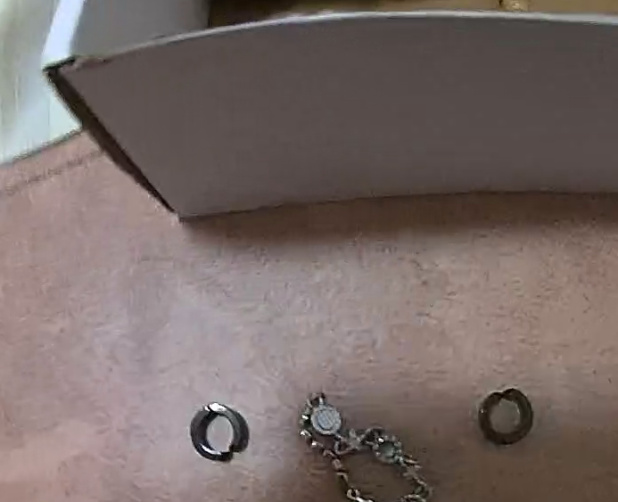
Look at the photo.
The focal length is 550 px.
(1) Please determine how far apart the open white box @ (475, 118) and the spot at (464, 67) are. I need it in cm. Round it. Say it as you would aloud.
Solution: Two centimetres
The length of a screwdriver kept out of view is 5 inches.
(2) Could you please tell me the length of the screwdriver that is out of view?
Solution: 5 inches
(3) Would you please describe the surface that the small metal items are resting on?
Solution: A pinkish-brown surface
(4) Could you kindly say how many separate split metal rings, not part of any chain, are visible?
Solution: Two
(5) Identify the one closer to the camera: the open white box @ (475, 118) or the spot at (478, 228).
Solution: The open white box @ (475, 118)
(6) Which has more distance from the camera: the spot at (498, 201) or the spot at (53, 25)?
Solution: The spot at (498, 201)
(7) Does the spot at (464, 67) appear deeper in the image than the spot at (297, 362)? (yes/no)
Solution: No
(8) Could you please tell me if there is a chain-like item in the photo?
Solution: Yes, there is.
